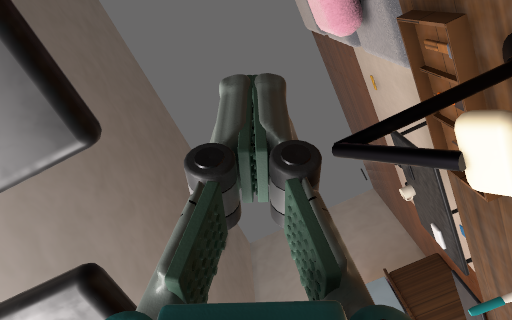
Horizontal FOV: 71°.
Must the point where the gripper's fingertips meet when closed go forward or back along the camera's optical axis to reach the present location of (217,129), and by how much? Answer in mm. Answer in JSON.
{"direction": "back", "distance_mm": 21}

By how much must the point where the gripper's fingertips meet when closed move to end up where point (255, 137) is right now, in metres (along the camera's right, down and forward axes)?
(0.001, 0.008, -0.026)

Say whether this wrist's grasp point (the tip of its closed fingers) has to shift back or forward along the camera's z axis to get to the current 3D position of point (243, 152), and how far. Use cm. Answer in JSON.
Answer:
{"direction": "back", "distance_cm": 3.0}

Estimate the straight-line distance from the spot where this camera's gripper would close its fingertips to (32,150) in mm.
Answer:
196

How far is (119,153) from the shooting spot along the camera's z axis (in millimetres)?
4233

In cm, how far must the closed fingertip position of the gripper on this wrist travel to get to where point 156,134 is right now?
576.7

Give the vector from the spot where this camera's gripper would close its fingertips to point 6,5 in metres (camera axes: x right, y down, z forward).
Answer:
(-0.155, -0.082, 0.090)

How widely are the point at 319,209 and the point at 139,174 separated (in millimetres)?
4631

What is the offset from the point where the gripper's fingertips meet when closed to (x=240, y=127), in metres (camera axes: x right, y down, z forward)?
(-0.004, 0.004, -0.023)

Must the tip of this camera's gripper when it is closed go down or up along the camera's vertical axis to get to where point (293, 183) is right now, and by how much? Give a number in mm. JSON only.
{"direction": "down", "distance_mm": 21}

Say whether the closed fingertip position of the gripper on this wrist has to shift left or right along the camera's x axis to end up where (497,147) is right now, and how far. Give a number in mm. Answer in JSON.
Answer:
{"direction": "right", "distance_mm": 210}

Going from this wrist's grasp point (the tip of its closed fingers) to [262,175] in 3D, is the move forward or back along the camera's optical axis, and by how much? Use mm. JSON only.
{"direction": "back", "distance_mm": 23}

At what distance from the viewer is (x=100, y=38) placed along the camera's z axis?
207.44 inches

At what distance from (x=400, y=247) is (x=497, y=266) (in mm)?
5766

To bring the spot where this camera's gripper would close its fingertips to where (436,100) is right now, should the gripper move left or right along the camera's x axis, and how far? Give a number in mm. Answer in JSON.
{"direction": "right", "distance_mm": 226}

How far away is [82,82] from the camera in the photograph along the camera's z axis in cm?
415.8

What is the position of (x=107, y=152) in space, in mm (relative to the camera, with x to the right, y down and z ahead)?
(-1636, -83, 3980)

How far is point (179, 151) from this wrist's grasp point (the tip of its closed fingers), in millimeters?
6387

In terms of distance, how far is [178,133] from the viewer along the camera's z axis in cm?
680.5

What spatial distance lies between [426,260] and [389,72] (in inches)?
108.54
